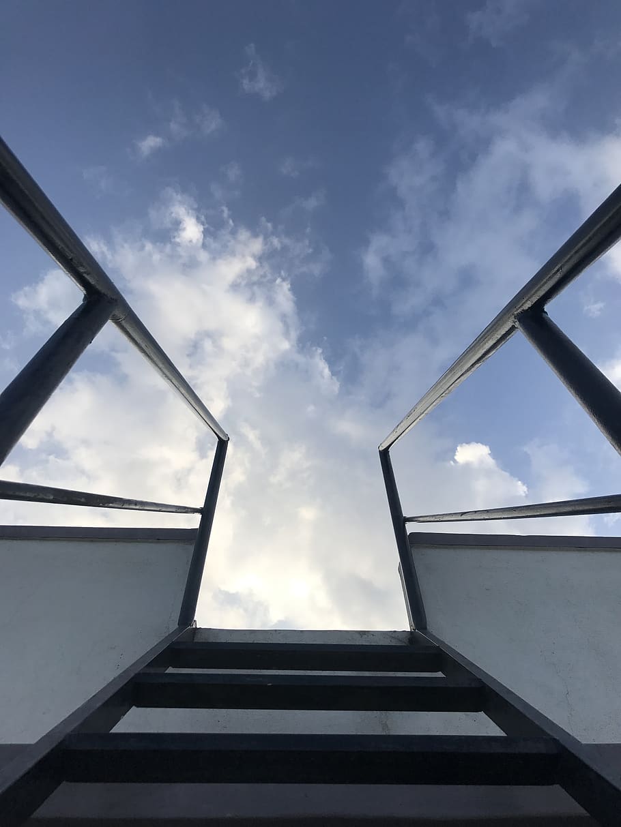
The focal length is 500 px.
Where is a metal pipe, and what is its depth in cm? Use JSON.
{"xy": [202, 538], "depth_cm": 175.7}
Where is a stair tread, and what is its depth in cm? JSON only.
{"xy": [310, 757], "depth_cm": 86.5}
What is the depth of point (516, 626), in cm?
173.2
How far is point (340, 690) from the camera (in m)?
1.12
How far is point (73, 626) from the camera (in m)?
1.65
